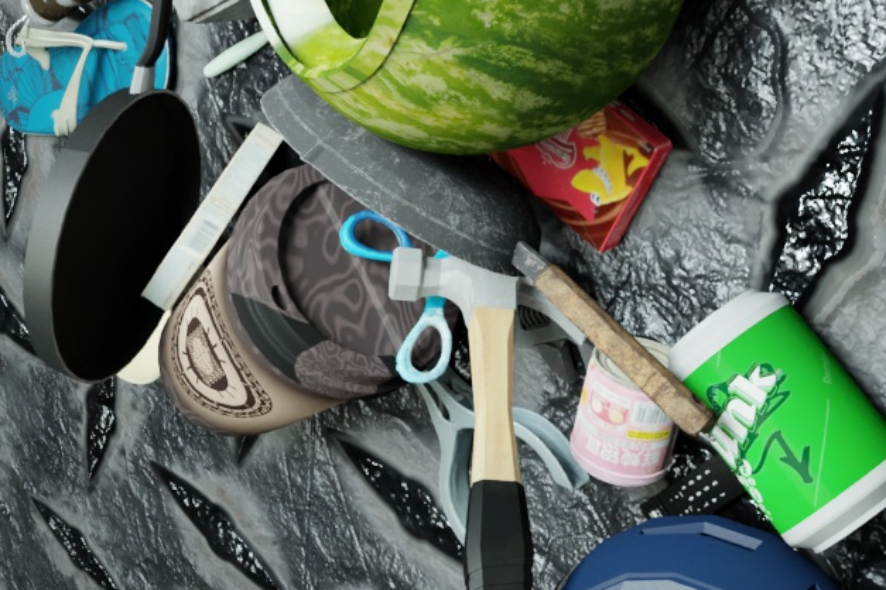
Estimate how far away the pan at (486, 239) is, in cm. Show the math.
Edges: (262, 99), (712, 416)
Actual size across the line of sight ≈ 33.3 cm
Size in the image = √((712 − 262)² + (416 − 99)²) = 550 px
Focal length ≈ 1300 px
Distance = focal length × actual size / size in the image = 1300 × 33.3 / 550 = 78.7 cm
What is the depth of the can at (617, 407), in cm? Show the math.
Edges: (638, 338), (637, 487)
Actual size across the line of sight ≈ 9.7 cm
Size in the image = √((638 − 637)² + (487 − 338)²) = 149 px
Distance = focal length × actual size / size in the image = 1300 × 9.7 / 149 = 84.6 cm
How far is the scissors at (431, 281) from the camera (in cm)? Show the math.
Edges: (338, 228), (511, 309)
Actual size across the line of sight ≈ 13.1 cm
Size in the image = √((511 − 338)² + (309 − 228)²) = 191 px
Distance = focal length × actual size / size in the image = 1300 × 13.1 / 191 = 89.2 cm
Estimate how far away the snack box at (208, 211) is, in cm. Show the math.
Edges: (273, 128), (154, 305)
Actual size across the line of sight ≈ 16.9 cm
Size in the image = √((273 − 154)² + (305 − 128)²) = 213 px
Distance = focal length × actual size / size in the image = 1300 × 16.9 / 213 = 103.1 cm
